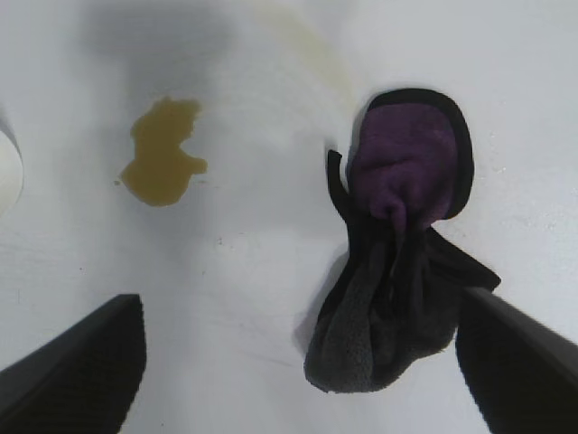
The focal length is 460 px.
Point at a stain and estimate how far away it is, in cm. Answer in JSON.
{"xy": [161, 169], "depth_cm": 29.4}
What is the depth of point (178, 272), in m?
0.294
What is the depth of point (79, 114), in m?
0.306
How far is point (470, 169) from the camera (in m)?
0.249
